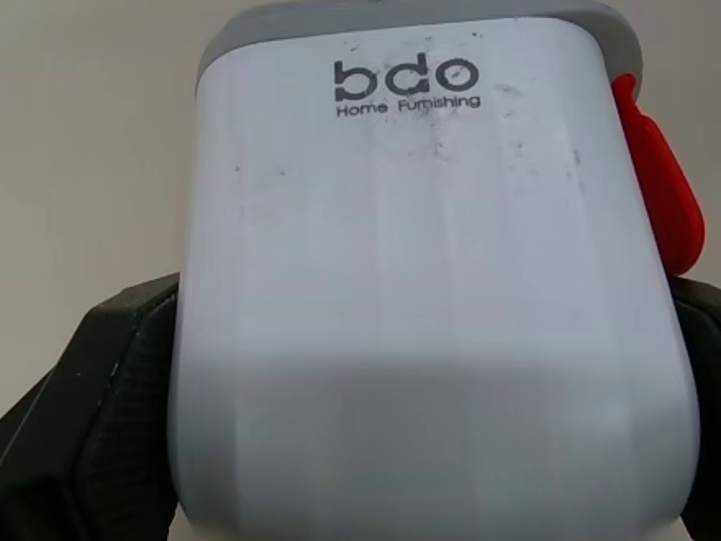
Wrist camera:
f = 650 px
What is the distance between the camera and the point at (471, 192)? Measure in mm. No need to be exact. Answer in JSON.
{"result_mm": 76}

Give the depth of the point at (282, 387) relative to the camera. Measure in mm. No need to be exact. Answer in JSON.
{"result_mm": 68}

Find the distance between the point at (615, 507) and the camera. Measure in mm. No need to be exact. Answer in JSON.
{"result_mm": 65}

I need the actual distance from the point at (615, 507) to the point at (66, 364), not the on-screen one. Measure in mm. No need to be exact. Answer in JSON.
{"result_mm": 60}

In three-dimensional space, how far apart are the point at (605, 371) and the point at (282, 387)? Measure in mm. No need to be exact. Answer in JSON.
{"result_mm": 33}

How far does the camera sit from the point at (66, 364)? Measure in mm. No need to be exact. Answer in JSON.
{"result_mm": 70}

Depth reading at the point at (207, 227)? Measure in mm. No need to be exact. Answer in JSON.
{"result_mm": 80}

